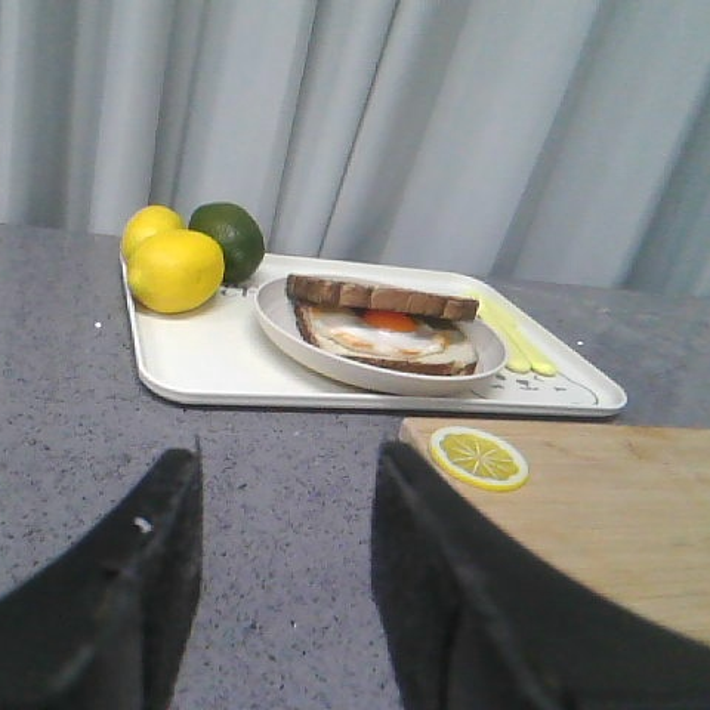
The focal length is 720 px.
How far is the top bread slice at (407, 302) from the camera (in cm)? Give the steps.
Real span ≈ 14.6 cm
Edge pixels: (286, 286), (475, 312)
Apparent span = √((475 - 286)² + (312 - 286)²) = 191 px
Distance from the camera = focal length · real span / apparent span = 720 · 14.6 / 191 = 55.0 cm
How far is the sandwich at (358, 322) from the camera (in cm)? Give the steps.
Real span ≈ 13.9 cm
Edge pixels: (295, 313), (467, 339)
Apparent span = √((467 - 295)² + (339 - 313)²) = 174 px
Distance from the camera = focal length · real span / apparent span = 720 · 13.9 / 174 = 57.5 cm
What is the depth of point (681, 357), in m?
0.692
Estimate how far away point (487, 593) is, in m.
0.073
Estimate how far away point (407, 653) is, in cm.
9.6
